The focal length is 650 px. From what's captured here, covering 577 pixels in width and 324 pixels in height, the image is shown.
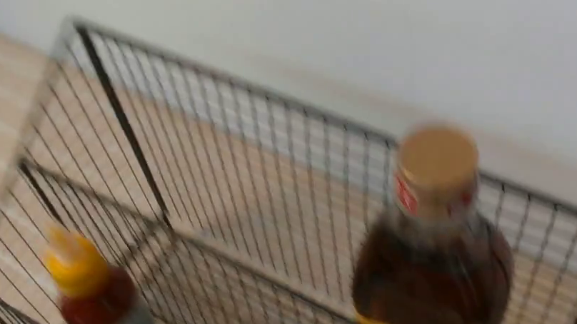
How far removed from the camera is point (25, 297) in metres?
0.633

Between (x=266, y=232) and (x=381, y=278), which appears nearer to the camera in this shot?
(x=381, y=278)

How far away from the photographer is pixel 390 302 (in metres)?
0.316

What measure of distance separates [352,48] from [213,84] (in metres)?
0.214

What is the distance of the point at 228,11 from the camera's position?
1.891 feet

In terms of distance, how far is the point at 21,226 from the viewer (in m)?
0.705

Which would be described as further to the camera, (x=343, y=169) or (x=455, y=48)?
(x=343, y=169)

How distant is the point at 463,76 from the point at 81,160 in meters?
0.469

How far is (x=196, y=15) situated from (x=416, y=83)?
0.728ft

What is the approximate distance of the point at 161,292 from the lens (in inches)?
24.01

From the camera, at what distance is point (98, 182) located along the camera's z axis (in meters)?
0.729

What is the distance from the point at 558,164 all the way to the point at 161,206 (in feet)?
1.257

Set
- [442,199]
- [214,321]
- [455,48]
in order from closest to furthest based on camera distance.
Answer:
[442,199] → [455,48] → [214,321]

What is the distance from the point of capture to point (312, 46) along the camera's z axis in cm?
54.2

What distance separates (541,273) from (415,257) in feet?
1.008

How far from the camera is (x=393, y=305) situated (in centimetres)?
31.7

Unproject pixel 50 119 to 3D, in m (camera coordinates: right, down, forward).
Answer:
(-0.293, -0.052, 0.814)

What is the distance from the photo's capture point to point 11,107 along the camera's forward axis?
0.841 metres

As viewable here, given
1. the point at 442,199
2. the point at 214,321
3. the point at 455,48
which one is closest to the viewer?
the point at 442,199

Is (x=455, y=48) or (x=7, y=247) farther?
(x=7, y=247)

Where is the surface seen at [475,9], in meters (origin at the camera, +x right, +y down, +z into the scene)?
(0.121, -0.099, 0.427)

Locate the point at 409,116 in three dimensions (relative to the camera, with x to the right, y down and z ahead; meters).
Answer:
(0.100, -0.037, 0.538)

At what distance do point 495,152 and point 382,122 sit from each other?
101mm
